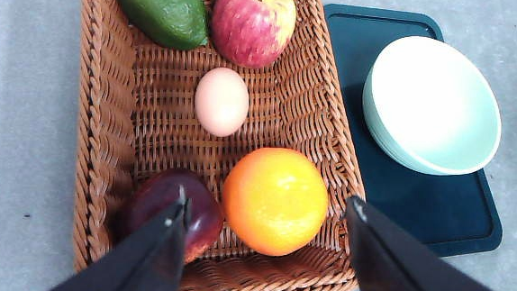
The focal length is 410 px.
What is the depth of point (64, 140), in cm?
31.7
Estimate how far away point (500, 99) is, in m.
0.497
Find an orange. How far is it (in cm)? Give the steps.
Location: (275, 196)
Edges: (238, 162), (312, 237)
Size in pixels = sqrt((312 - 238)^2 + (237 - 162)^2) = 105 px
Physical size: about 7.4 cm
Depth = focal length * physical size / size in pixels = 410 * 7.4 / 105 = 28.9 cm
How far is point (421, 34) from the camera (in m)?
0.492
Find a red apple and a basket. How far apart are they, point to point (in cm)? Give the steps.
Red apple: at (255, 10), depth: about 32.3 cm
Basket: at (139, 129), depth: about 32.8 cm
Gap across the image: about 13.2 cm
Depth gap = 32.8 - 32.3 = 0.5 cm
Total distance = sqrt(gap across the image^2 + depth gap^2) = sqrt(13.2^2 + 0.5^2) = 13.2 cm
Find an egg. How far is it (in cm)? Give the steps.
Location: (221, 97)
Edges: (221, 68), (221, 136)
Size in pixels = 136 - 68 = 68 px
Physical size: about 5.8 cm
Depth = focal length * physical size / size in pixels = 410 * 5.8 / 68 = 35.0 cm
